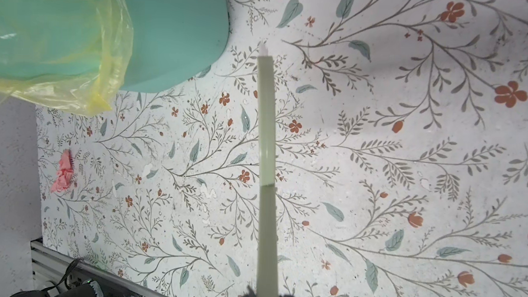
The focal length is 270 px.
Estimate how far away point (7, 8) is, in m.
0.15
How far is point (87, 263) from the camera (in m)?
0.54
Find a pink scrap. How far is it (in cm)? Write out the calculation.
Position in the image: (61, 184)
Endpoints: (59, 191), (70, 156)
Size in the image = sqrt((70 - 59)^2 + (191 - 156)^2) = 37 px
Physical size ≈ 7.1 cm
Depth = focal length * physical size / size in the image = 270 * 7.1 / 37 = 51.8 cm
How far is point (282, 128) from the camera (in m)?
0.30
